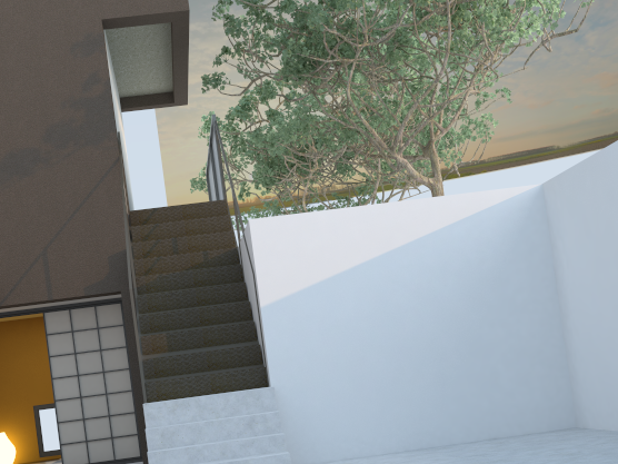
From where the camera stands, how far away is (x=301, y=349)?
8.75 metres

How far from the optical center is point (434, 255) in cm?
904

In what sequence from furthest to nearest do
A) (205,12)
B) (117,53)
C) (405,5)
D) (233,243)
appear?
1. (205,12)
2. (117,53)
3. (405,5)
4. (233,243)

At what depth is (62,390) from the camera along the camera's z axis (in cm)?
1123

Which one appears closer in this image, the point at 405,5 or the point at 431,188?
the point at 431,188

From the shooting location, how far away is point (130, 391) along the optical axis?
11.3m

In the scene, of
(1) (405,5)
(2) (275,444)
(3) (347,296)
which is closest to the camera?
(2) (275,444)

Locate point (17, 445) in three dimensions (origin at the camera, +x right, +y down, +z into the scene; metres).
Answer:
(-4.19, 3.04, 13.62)

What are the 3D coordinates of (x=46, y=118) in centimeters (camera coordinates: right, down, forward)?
(-291, -125, 1093)

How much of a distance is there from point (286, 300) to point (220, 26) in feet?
53.2

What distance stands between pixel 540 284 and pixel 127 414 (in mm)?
5036

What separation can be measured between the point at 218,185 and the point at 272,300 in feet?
13.6

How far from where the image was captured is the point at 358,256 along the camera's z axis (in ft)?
29.4

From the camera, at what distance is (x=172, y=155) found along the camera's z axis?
2357cm

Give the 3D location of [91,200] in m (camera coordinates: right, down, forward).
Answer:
(-2.40, -0.35, 10.86)

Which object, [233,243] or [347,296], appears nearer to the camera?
[347,296]

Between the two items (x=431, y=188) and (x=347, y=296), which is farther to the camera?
(x=431, y=188)

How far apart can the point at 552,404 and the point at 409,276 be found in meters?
1.75

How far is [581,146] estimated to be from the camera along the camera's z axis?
21977 mm

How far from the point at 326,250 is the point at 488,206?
1.55 meters

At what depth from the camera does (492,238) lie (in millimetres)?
9137

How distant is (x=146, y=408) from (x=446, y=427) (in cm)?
270

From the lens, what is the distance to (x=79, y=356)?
1132 centimetres
